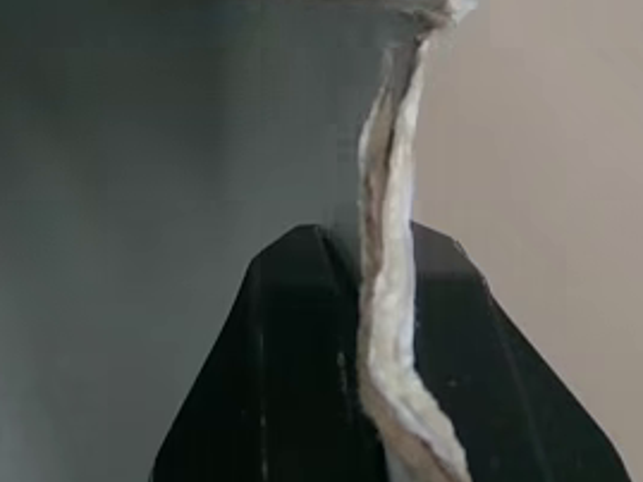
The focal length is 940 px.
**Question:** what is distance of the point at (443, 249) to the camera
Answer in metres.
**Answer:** Approximately 0.076 m.

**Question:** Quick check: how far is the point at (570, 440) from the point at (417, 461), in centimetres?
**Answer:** Straight line: 1.2 cm.

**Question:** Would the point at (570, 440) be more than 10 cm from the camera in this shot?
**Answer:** No

